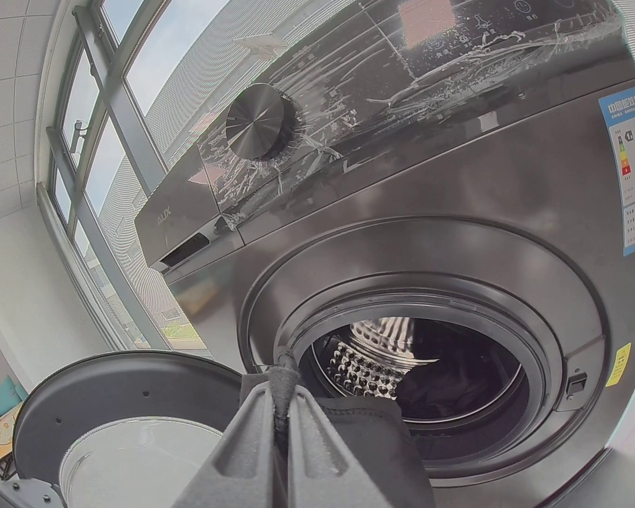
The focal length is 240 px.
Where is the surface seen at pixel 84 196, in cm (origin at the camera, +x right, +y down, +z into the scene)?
(-227.1, -60.6, 164.2)

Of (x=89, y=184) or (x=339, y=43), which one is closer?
(x=339, y=43)

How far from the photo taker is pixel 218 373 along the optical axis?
11.00 inches

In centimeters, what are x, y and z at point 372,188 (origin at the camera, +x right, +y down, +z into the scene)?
(3.9, -4.5, 16.4)

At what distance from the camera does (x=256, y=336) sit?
0.295 meters

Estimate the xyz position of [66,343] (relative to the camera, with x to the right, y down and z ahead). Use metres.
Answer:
(-2.974, 1.100, 1.787)

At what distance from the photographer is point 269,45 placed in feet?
2.454

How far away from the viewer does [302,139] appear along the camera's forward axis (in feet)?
0.527

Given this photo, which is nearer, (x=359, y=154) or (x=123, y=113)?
(x=359, y=154)

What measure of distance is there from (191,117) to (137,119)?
0.411 m

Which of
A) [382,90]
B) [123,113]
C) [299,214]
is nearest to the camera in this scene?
[382,90]

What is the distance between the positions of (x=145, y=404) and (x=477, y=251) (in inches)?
14.79

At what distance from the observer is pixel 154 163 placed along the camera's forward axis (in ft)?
3.523

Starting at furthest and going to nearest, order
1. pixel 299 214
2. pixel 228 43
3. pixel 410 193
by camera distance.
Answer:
pixel 228 43 > pixel 299 214 > pixel 410 193

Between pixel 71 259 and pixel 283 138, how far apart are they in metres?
3.480

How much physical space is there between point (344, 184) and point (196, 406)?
31.1 centimetres

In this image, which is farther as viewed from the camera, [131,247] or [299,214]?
[131,247]

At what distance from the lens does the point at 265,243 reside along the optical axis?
0.715 ft

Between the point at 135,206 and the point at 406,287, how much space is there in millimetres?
1847

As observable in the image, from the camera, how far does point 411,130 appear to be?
0.452 ft

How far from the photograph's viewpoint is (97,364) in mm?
198

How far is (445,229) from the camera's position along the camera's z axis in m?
0.162

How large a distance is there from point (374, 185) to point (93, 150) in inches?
89.95
